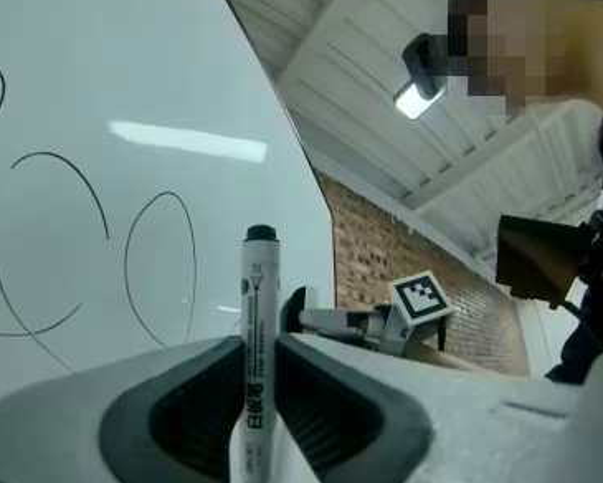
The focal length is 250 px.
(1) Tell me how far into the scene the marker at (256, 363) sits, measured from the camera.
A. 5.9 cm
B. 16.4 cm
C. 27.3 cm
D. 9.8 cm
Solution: D
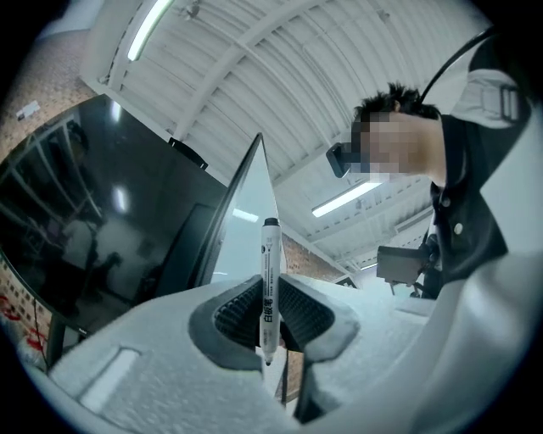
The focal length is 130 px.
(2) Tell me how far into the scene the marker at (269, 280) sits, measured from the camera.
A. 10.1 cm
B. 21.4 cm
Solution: A
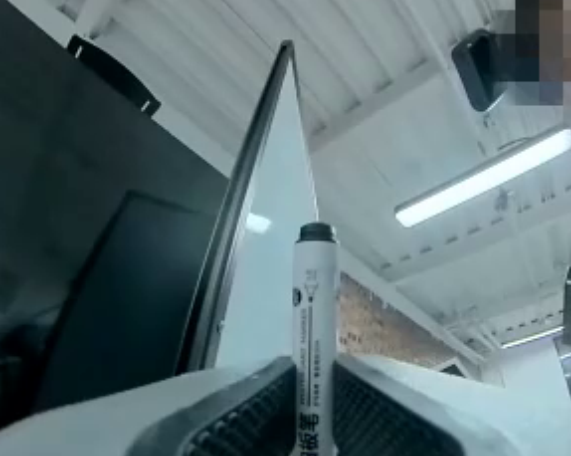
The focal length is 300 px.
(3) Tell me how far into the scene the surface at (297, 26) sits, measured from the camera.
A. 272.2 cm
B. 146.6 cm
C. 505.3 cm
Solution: B
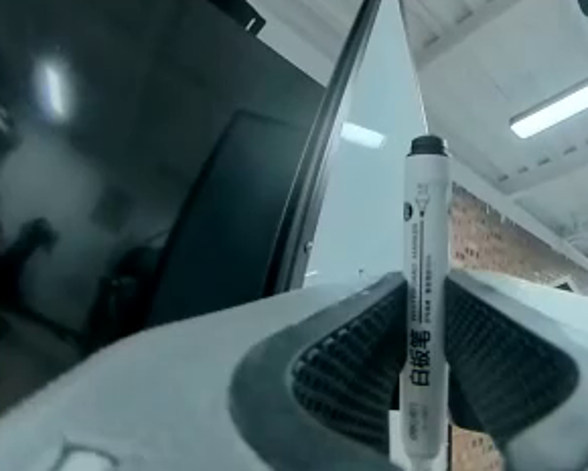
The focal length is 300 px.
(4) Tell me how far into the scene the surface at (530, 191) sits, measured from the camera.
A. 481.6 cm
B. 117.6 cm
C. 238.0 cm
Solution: C
